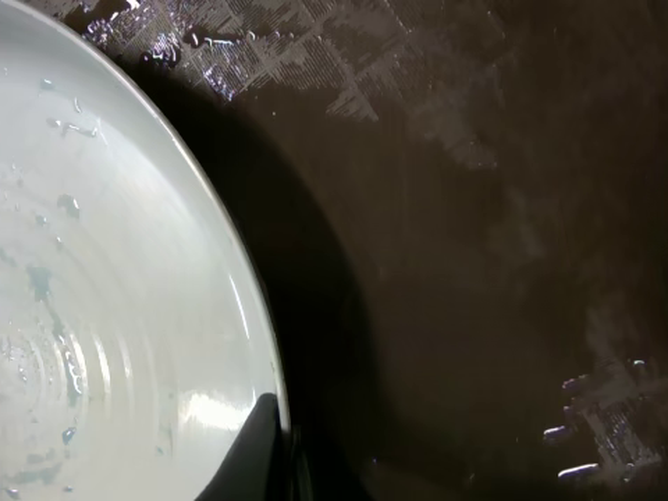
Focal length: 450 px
the surface at (x=589, y=35) depth ... 7.8 cm
the surface at (x=510, y=187) distance from lens ... 8.4 cm
the surface at (x=533, y=88) depth ... 8.1 cm
dist the surface at (x=510, y=187) to the surface at (x=155, y=285) ... 7.6 cm
